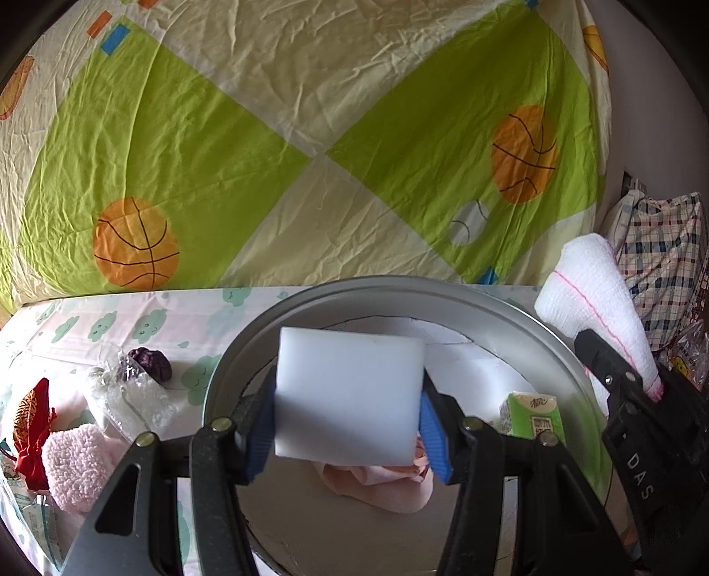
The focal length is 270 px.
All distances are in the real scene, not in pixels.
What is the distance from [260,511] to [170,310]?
279mm

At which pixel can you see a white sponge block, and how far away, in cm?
(348,397), 9.5 cm

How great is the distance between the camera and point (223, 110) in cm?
20.3

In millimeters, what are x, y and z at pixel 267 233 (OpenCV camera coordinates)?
(-97, -86, 316)

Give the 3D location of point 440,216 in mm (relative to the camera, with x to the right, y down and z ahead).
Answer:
(126, -116, 336)

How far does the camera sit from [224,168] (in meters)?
0.244

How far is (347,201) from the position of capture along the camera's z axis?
0.311 meters

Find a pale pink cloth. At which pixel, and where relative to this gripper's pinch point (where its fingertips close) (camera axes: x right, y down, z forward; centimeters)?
[381, 485], offset (2.2, 7.8, 0.8)

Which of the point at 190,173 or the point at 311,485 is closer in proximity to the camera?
the point at 311,485

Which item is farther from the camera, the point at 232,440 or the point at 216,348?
the point at 216,348

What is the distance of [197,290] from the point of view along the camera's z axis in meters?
0.334

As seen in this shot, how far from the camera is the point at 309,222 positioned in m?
0.319

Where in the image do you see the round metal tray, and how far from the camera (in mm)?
(527,317), 205 mm

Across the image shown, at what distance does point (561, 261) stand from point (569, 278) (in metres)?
0.015

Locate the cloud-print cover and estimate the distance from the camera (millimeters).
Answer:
(146, 319), 281 millimeters

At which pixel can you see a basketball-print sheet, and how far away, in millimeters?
(310, 133), 241 millimeters

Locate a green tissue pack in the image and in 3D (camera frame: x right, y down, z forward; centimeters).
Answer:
(532, 414), at (13.6, 8.2, 15.2)

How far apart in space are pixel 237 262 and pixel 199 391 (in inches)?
7.24

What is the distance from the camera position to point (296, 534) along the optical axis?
4.47 inches

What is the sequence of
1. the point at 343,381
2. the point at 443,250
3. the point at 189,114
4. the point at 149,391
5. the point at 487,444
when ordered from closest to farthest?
the point at 487,444
the point at 343,381
the point at 149,391
the point at 189,114
the point at 443,250

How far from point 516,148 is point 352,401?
389 millimetres

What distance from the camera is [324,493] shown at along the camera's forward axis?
0.449 ft

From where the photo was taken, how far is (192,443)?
6.2 cm
